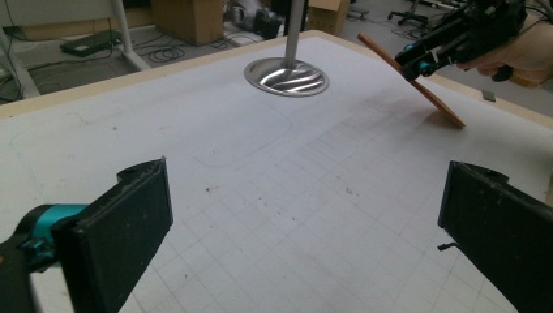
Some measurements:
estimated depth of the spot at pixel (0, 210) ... 244 millimetres
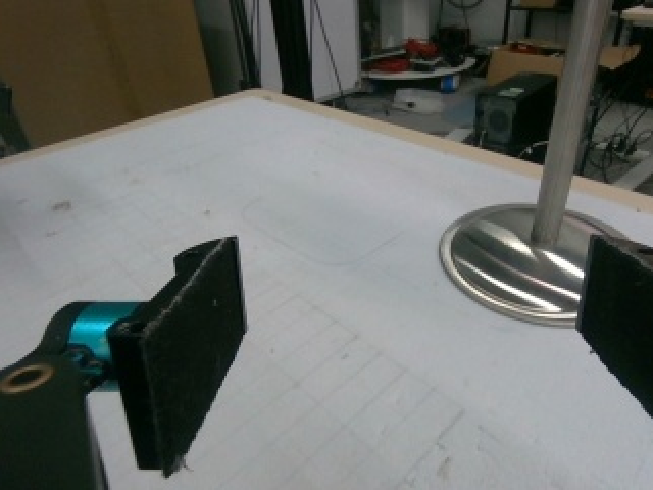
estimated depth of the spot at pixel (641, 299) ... 75 millimetres
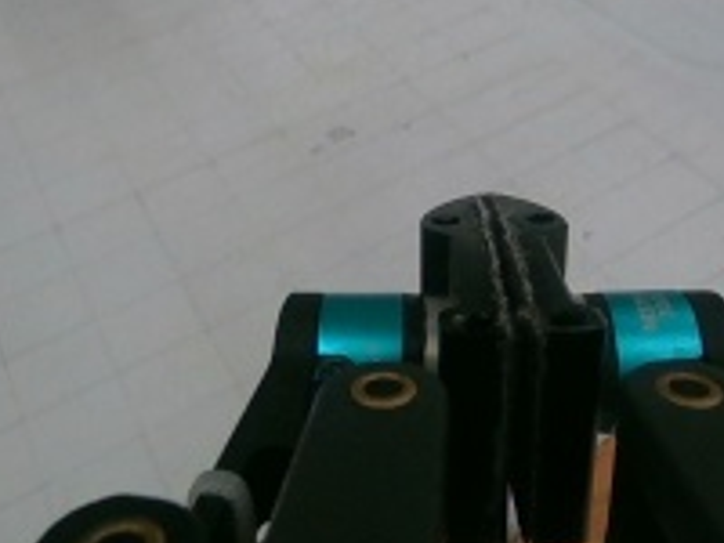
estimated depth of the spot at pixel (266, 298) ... 210 millimetres
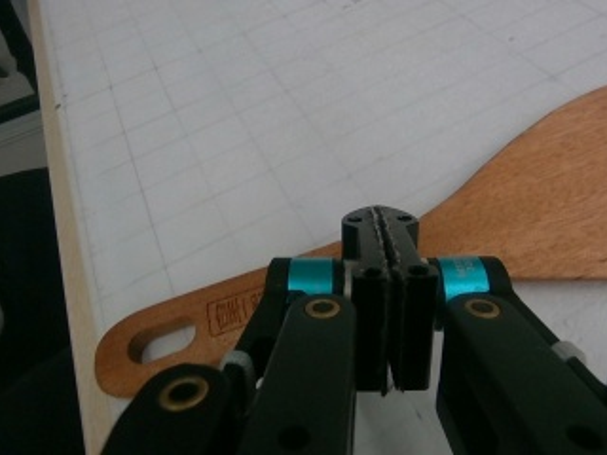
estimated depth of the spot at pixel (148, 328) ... 129 millimetres
